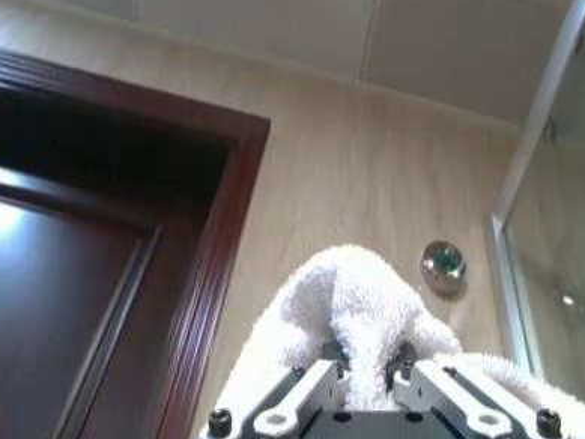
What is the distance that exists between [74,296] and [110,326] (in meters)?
0.093

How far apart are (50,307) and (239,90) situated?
0.570 meters

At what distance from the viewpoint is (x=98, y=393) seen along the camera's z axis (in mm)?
863

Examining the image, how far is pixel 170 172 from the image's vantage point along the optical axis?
116.8cm

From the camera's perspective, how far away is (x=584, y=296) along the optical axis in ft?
2.561

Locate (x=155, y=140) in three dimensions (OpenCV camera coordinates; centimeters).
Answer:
(-30.5, -13.6, 114.3)

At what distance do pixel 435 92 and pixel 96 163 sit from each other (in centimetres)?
86.3

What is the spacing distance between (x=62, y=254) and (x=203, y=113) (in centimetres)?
36.8

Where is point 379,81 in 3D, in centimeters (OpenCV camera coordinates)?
(24.1, -28.3, 131.2)

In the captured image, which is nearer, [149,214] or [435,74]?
[149,214]

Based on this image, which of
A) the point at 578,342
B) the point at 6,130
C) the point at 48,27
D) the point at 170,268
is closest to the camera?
the point at 578,342

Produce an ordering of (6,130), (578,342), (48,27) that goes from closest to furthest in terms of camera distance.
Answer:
(578,342), (6,130), (48,27)

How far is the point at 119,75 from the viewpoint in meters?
1.241

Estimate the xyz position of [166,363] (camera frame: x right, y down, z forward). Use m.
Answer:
(-0.190, 0.163, 0.778)

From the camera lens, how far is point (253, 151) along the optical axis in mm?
1108

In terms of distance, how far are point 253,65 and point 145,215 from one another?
1.409 ft

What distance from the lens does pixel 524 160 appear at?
37.33 inches

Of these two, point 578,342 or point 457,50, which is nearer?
point 578,342

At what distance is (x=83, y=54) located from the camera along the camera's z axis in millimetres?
1270

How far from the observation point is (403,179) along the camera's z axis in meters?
1.137

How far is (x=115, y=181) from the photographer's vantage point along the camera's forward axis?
1173 millimetres

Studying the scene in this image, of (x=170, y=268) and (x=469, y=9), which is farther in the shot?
(x=469, y=9)

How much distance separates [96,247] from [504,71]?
103.2 centimetres
